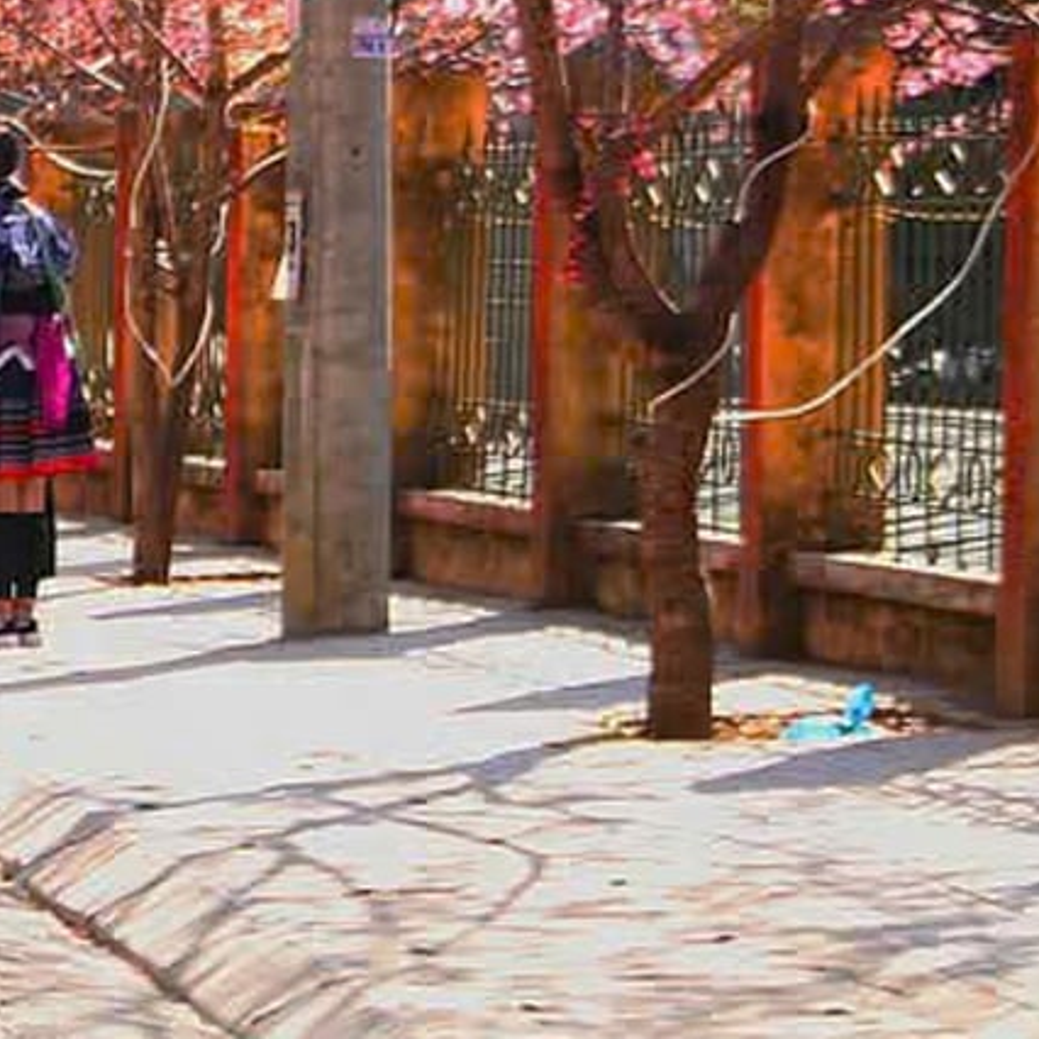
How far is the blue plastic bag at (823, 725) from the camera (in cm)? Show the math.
Endpoints: (780, 739), (875, 686)
Real span: about 30.4 cm
Span in pixels = sqrt((875 - 780)^2 + (739 - 686)^2) = 109 px
Focal length: about 4650 px
Depth = focal length * real span / span in pixels = 4650 * 30.4 / 109 = 1296.9 cm
